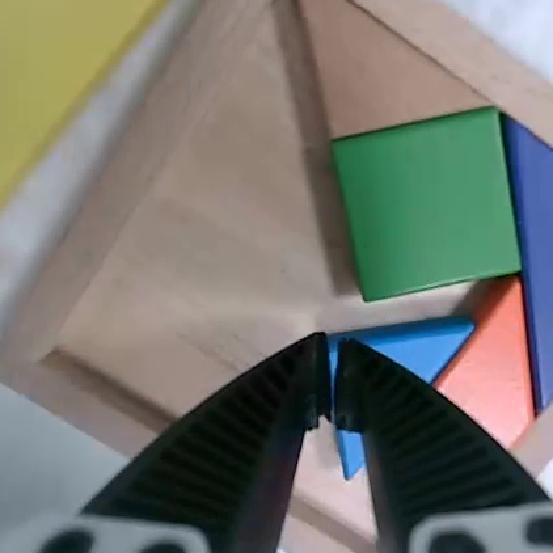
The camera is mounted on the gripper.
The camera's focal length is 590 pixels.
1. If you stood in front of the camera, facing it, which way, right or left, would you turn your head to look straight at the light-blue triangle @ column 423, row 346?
Left.
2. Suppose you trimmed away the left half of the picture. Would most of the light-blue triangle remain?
Yes.
